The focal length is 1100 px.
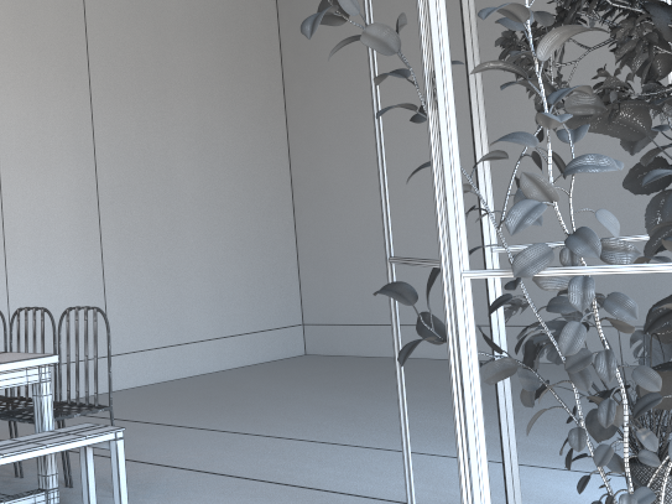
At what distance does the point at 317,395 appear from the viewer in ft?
28.5

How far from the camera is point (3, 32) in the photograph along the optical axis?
355 inches

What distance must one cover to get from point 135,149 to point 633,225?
4388 millimetres

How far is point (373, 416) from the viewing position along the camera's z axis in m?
7.60

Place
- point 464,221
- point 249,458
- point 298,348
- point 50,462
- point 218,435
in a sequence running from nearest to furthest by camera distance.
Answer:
point 464,221, point 50,462, point 249,458, point 218,435, point 298,348

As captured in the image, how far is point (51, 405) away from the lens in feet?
17.1

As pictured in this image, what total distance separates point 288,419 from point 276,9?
17.5 feet

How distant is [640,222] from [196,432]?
4.02 m

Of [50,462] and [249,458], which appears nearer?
[50,462]

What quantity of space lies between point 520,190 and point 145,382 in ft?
24.9

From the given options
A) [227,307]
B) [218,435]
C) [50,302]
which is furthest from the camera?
[227,307]

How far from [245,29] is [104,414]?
455cm

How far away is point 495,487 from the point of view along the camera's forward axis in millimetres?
5438

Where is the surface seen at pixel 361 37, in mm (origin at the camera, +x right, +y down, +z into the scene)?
(78, -641, 3273)

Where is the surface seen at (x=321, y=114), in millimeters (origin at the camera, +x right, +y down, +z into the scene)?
(-153, -1408, 11223)

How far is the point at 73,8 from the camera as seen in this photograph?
9.55 m

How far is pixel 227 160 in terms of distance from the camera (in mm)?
10892

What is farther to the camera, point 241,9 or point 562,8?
point 241,9

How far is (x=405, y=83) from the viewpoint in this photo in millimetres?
10490

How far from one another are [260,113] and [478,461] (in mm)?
8488

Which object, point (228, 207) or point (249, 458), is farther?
point (228, 207)

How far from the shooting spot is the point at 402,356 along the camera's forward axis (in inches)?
138

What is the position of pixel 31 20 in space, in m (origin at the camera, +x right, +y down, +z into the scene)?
(-2.64, -2.00, 9.22)
